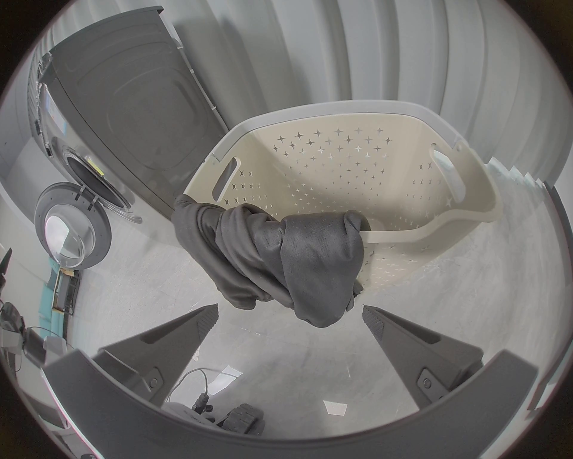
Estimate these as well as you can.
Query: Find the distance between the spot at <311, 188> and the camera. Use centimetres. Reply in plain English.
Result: In camera coordinates, the spot at <311, 188> has a depth of 42.7 cm.
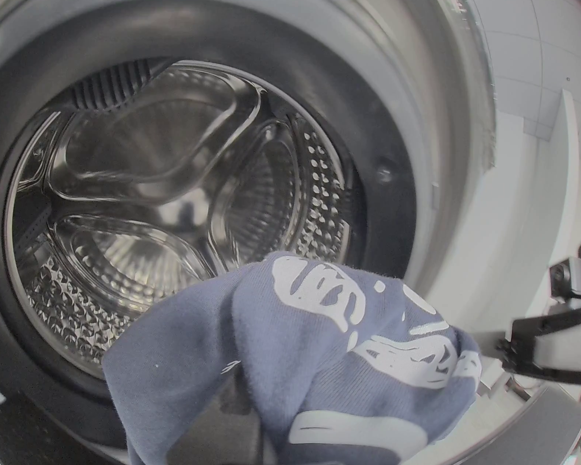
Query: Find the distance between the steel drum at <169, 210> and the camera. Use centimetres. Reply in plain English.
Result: In camera coordinates, the steel drum at <169, 210> has a depth of 28.9 cm.
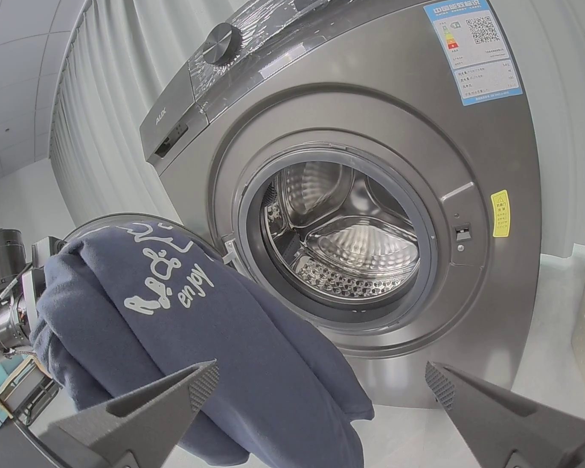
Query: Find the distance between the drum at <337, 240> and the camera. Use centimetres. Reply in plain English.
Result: In camera coordinates, the drum at <337, 240> has a depth of 65.9 cm.
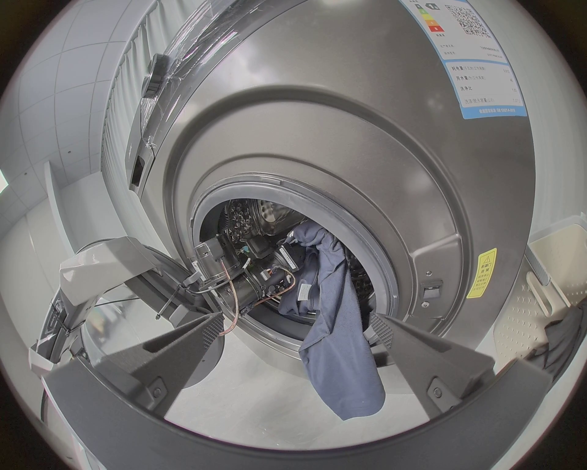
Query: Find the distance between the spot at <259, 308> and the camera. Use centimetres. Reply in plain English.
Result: In camera coordinates, the spot at <259, 308> has a depth of 34.2 cm.
